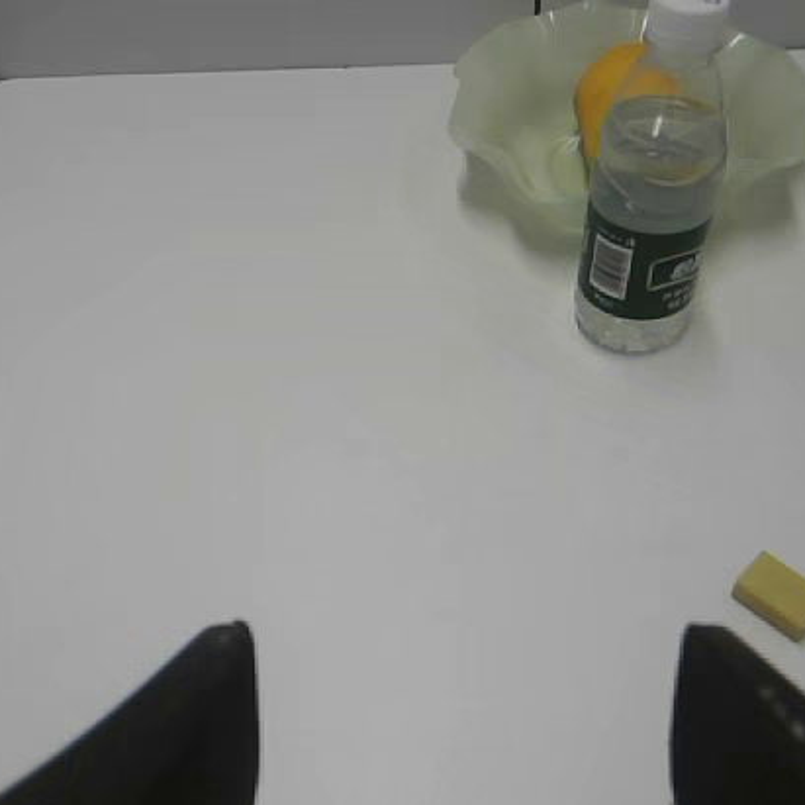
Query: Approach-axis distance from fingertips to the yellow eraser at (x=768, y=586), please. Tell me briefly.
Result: 0.238 m more.
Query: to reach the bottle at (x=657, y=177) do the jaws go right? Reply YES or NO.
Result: YES
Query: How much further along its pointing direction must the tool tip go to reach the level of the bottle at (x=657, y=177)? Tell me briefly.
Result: The bottle at (x=657, y=177) is 0.328 m ahead.
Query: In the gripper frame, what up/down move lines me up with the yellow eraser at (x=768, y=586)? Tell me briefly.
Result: It's 0.117 m down in the gripper's frame.
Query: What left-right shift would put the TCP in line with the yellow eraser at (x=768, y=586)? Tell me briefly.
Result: Roughly 0.126 m right.
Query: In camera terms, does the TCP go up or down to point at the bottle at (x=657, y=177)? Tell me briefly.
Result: Looks like up.
